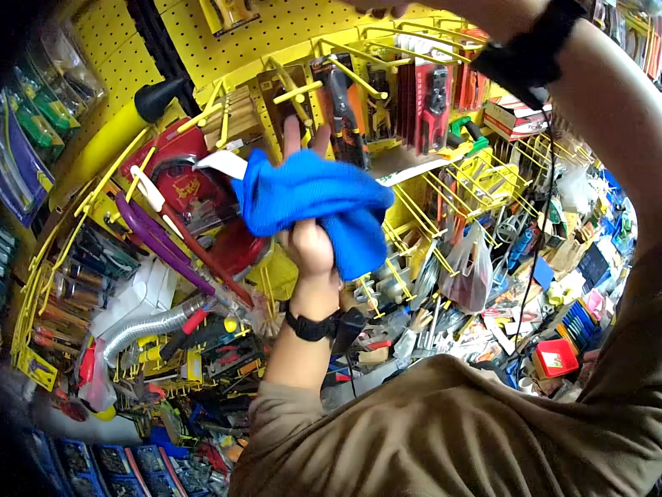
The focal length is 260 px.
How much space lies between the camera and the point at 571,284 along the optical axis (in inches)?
52.55

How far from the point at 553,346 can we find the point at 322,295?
144.3cm

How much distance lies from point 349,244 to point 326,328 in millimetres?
128

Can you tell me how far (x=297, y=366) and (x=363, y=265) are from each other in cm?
17.4

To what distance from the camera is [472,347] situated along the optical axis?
1292 millimetres

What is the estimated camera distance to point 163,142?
331 mm

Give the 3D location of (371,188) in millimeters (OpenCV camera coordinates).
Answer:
(40, -61, 251)

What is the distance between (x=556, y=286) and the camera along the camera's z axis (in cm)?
130.6

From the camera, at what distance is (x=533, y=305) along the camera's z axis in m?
1.420

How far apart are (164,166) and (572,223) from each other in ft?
5.684

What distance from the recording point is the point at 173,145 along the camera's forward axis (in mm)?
341

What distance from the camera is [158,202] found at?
0.302 metres

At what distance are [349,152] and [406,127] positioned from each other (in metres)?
0.134

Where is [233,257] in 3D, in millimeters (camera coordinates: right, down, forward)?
(-217, 19, 539)

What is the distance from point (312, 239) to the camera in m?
0.242

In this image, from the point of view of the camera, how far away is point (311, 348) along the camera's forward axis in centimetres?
32.7

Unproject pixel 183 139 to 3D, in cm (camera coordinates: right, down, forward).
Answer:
(-24.8, -17.5, 34.2)
